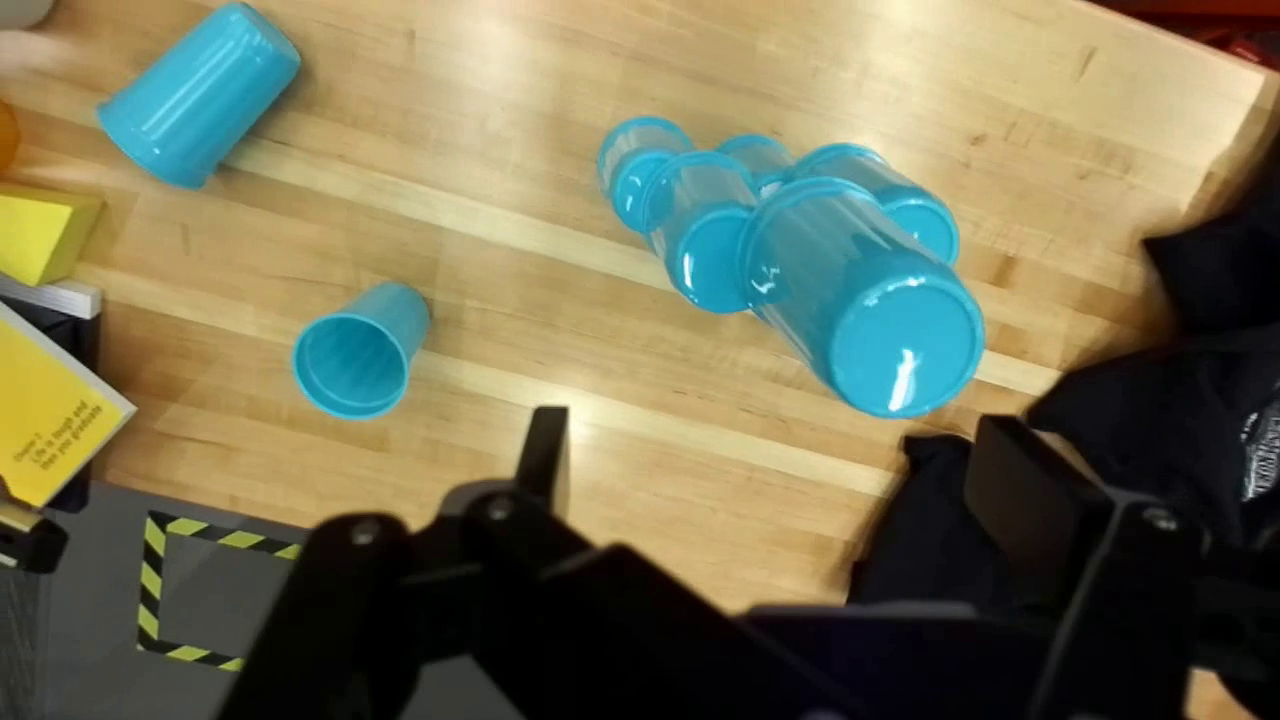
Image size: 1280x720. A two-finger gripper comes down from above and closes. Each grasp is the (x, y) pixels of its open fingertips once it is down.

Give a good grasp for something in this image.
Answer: [[374, 348], [429, 300]]

